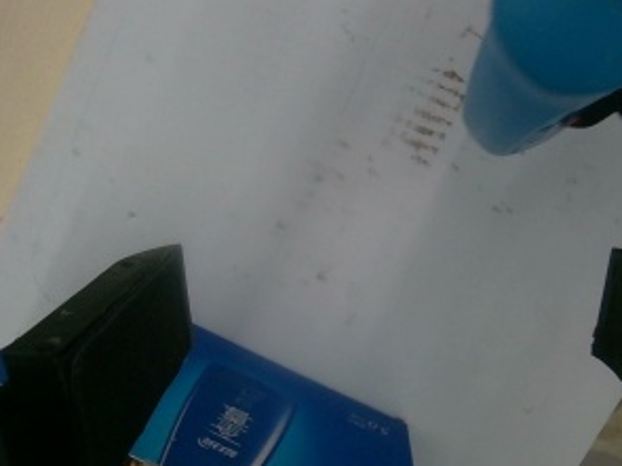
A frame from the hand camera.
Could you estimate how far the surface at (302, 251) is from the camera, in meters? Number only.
0.361
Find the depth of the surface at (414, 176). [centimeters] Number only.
34.5
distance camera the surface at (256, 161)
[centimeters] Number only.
35.7
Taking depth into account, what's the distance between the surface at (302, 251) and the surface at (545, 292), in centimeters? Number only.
19.2
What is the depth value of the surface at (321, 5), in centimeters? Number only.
33.9
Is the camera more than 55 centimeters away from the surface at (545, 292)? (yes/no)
no
